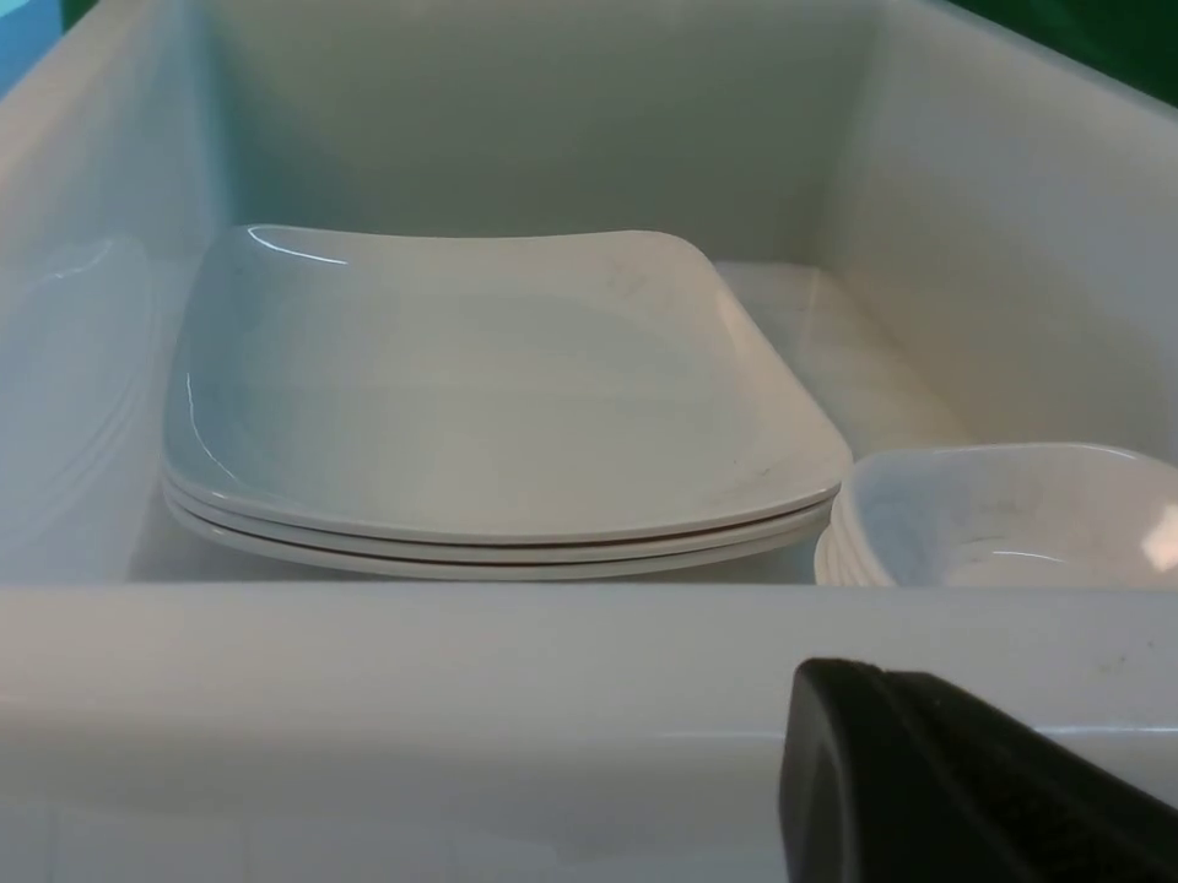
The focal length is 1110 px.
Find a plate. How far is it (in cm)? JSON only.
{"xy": [470, 379], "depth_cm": 45.4}
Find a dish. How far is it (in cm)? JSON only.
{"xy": [1025, 516], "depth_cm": 34.6}
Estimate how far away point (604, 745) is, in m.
0.13
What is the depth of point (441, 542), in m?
0.34
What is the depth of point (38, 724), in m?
0.13
